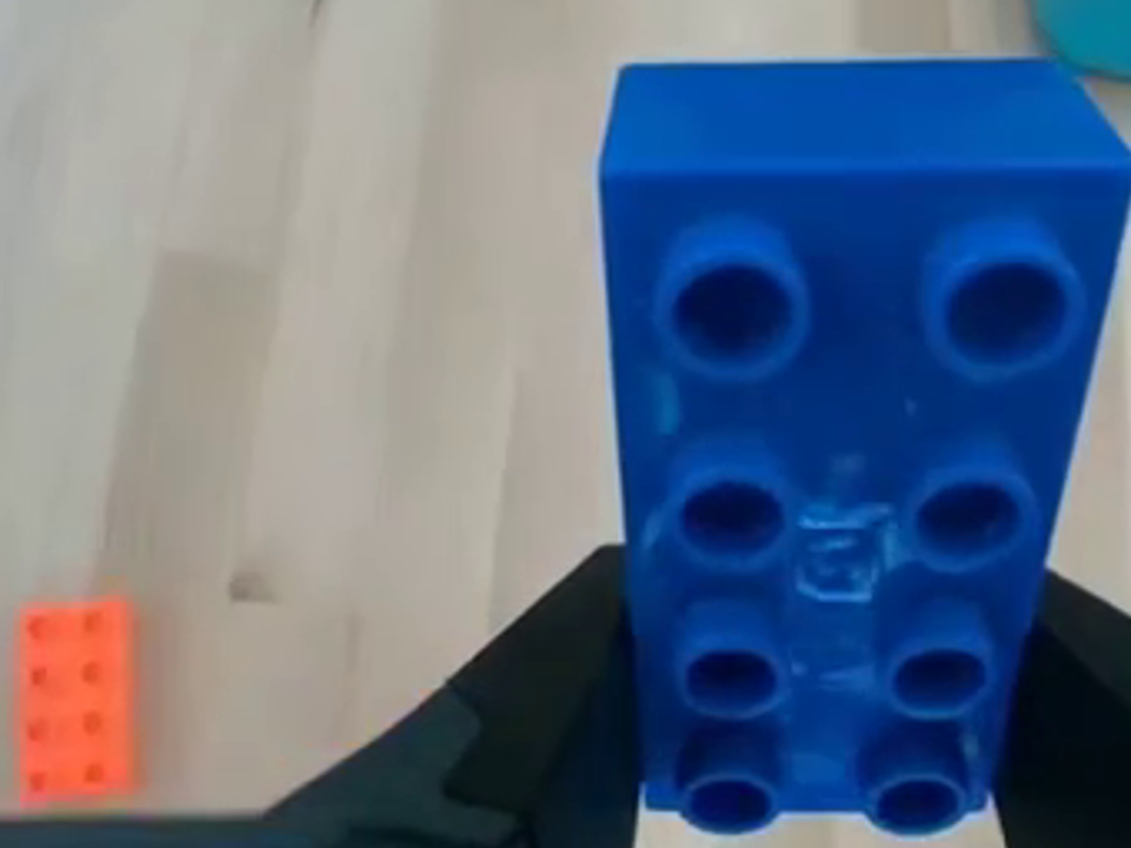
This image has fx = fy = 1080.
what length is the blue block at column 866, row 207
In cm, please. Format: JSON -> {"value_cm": 6.1}
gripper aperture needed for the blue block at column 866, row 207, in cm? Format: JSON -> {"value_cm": 3.1}
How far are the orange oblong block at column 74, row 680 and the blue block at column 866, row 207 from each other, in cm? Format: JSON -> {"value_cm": 36.9}
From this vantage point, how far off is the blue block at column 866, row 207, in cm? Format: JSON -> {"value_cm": 6.6}
